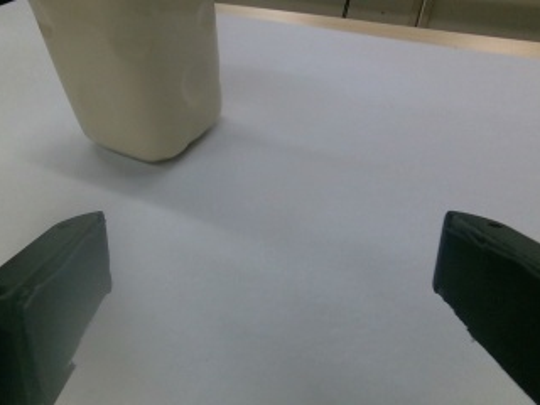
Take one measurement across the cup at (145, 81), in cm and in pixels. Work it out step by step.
True size ≈ 9.5 cm
Edge pixels: (61, 81), (218, 81)
Size in the image = 218 − 61 = 157 px
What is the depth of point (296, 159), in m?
0.237
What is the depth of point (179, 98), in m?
0.215
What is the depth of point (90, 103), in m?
0.219
